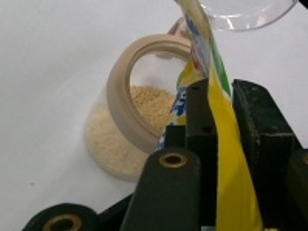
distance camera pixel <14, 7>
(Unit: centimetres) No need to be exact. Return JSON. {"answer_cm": 29}
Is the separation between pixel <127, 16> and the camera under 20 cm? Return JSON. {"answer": false}
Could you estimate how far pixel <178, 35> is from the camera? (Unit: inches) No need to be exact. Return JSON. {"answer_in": 9}
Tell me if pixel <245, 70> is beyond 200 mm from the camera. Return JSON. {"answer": true}
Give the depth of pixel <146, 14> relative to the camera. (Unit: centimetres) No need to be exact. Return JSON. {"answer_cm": 34}
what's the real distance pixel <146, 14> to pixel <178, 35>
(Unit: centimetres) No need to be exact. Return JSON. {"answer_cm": 12}
